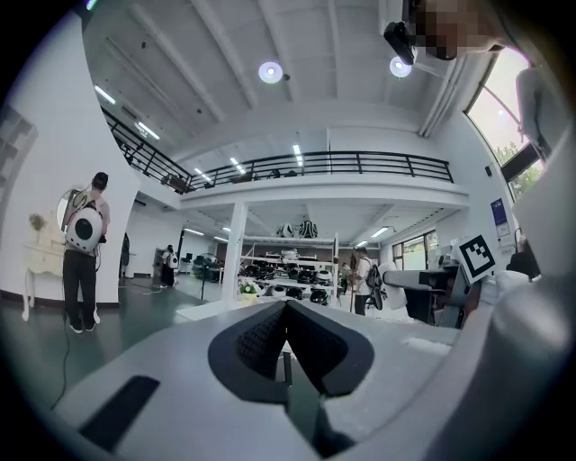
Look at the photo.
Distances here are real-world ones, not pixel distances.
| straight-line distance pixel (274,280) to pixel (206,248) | 5.76 metres |
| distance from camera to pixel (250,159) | 6.43 metres |
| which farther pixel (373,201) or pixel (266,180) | pixel (266,180) |
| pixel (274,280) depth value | 2.57 metres |
